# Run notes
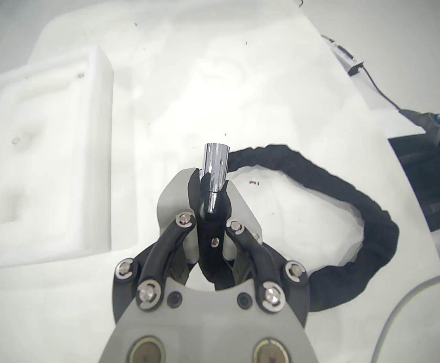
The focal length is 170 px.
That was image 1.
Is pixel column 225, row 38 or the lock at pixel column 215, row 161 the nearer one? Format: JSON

{"estimate": "lock at pixel column 215, row 161"}

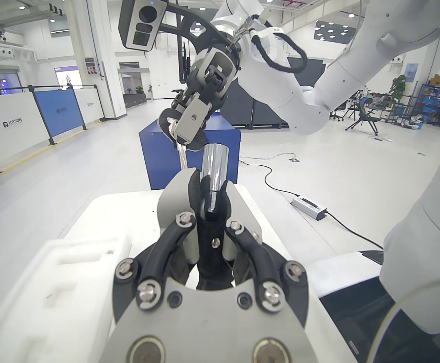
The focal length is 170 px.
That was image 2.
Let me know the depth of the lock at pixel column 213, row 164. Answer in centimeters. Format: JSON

{"estimate_cm": 12.6}

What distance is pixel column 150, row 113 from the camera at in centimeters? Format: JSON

{"estimate_cm": 572.6}

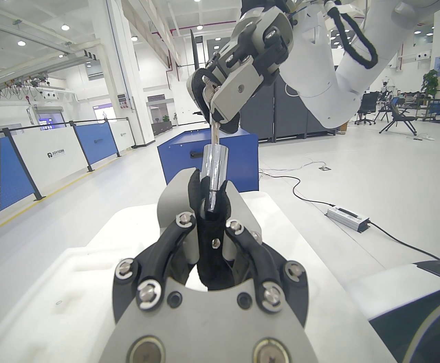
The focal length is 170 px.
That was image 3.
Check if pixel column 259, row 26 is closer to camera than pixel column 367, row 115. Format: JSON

{"estimate": true}

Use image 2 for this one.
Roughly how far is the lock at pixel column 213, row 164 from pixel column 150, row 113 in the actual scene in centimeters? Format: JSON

{"estimate_cm": 648.7}

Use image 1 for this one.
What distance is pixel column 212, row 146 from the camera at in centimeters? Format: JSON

{"estimate_cm": 12.5}

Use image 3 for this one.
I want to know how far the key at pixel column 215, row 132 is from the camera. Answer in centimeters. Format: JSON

{"estimate_cm": 13.3}

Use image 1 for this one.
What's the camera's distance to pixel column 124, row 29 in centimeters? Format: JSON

{"estimate_cm": 31.5}

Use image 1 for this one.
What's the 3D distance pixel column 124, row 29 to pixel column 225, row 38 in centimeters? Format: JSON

{"estimate_cm": 21.1}

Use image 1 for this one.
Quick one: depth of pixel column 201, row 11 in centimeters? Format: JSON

{"estimate_cm": 32.5}

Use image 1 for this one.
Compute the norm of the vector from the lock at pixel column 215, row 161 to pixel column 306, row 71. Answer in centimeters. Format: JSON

{"estimate_cm": 27.0}

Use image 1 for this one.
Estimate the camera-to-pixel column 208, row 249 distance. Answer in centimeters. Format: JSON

{"estimate_cm": 11.3}

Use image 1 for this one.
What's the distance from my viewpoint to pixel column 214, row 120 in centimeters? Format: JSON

{"estimate_cm": 23.4}

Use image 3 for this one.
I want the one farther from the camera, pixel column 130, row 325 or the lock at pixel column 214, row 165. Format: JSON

{"estimate": "lock at pixel column 214, row 165"}

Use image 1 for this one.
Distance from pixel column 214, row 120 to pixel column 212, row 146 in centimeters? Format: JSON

{"estimate_cm": 12.5}

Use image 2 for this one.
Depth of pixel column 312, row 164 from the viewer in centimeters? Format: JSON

{"estimate_cm": 236.8}

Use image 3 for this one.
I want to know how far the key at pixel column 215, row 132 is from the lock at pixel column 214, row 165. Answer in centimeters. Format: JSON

{"estimate_cm": 2.9}

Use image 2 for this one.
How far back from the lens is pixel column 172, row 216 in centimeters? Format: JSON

{"estimate_cm": 9.6}

